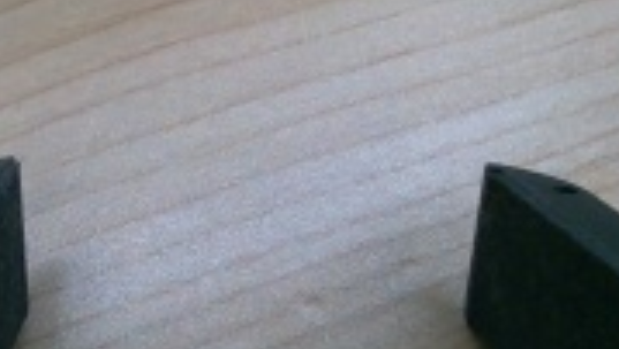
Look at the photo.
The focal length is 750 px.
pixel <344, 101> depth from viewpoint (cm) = 12.8
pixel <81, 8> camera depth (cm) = 12.9
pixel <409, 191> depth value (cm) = 12.1
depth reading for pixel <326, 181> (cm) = 12.0
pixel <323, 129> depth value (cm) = 12.4
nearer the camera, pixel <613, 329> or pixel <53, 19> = pixel <613, 329>
